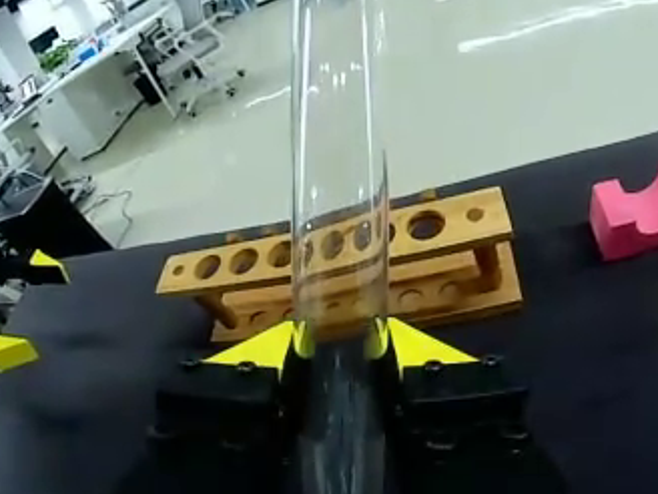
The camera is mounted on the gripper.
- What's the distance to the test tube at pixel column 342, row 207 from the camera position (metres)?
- about 0.089 m
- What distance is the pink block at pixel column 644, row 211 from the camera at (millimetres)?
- about 233 mm
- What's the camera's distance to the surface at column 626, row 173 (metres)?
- about 0.283 m
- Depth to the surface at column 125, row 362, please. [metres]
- about 0.375 m
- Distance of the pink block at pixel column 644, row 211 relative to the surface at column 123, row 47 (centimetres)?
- about 350.9 cm
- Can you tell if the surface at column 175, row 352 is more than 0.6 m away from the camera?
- no
